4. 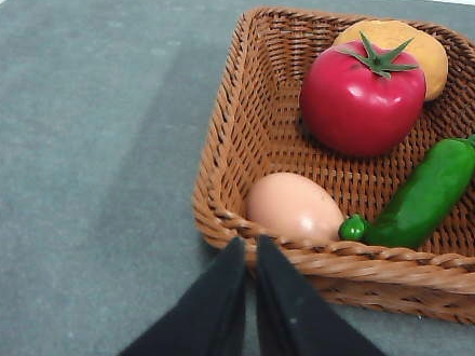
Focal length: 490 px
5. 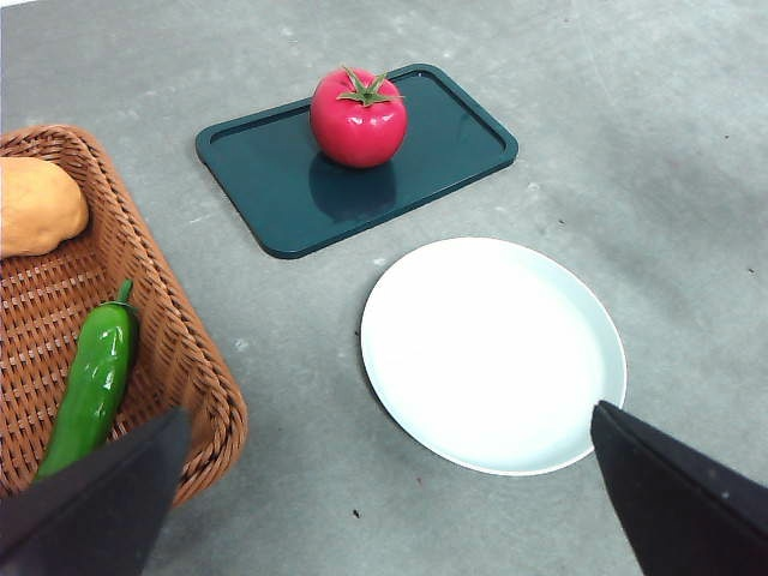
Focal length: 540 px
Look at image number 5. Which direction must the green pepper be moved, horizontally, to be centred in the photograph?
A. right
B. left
A. right
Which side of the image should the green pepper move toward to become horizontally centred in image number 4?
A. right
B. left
B. left
